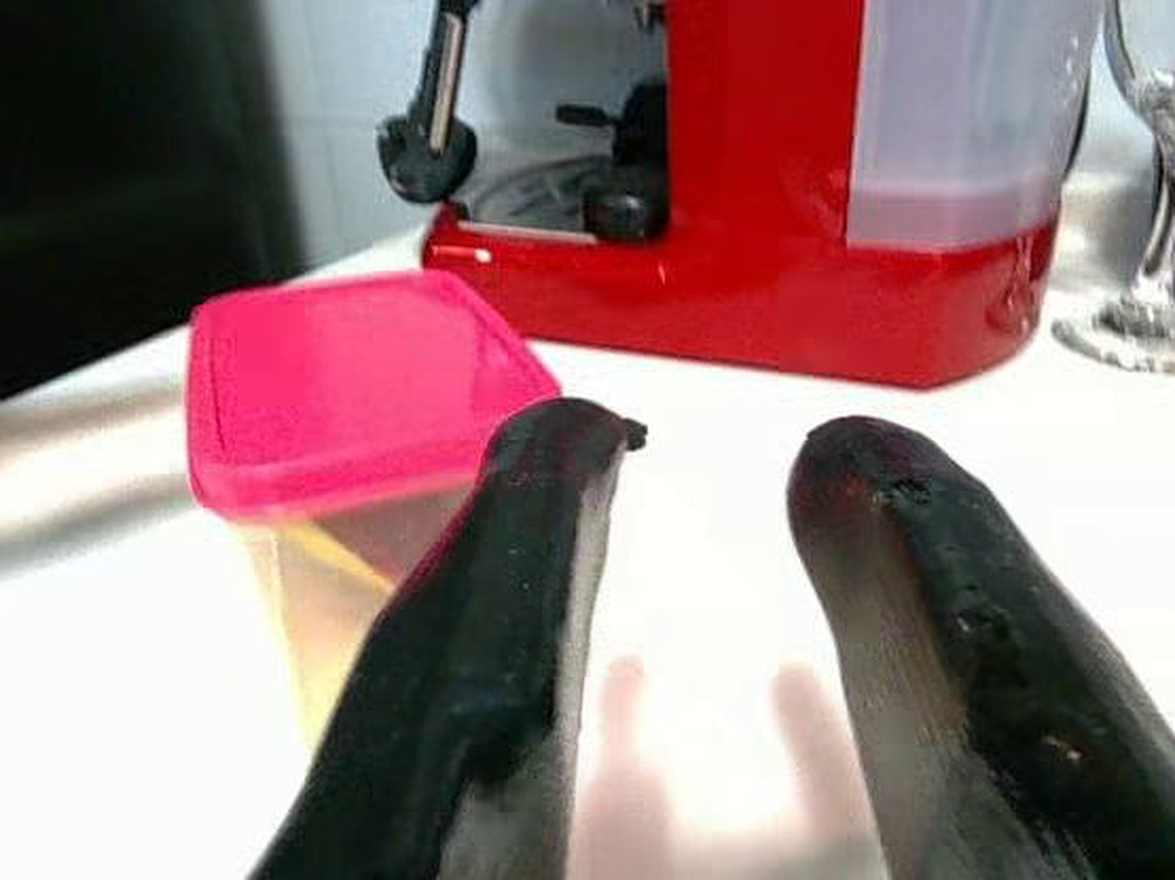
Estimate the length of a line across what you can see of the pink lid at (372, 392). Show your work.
Actual size ≈ 6.5 cm
Opposite edges: (187, 412), (547, 374)
Size in the image = √((547 − 187)² + (412 − 374)²) = 362 px
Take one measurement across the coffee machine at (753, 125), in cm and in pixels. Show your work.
Actual size ≈ 30.1 cm
Opposite edges: (384, 125), (1076, 125)
Size in the image = 1076 − 384 = 692 px
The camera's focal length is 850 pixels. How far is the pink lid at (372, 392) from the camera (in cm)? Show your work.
Distance = focal length × actual size ÷ size in the image = 850 × 6.5 ÷ 362 = 15.3 cm
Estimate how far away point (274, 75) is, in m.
0.66
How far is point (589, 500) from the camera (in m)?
0.08
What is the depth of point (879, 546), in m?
0.07
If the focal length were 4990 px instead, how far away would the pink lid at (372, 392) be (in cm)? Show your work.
Distance = focal length × actual size ÷ size in the image = 4990 × 6.5 ÷ 362 = 89.6 cm
